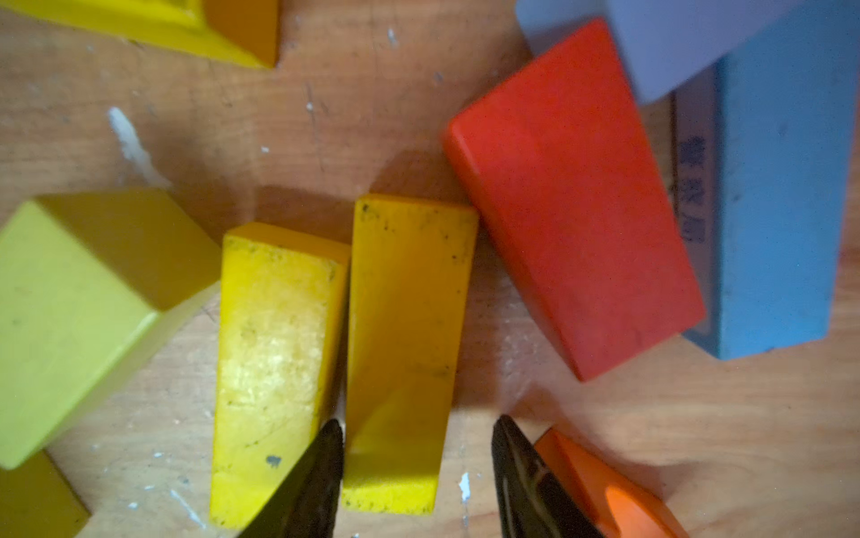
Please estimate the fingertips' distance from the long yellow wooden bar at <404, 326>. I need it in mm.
The separation between the fingertips and the long yellow wooden bar at <404, 326> measures 39 millimetres.
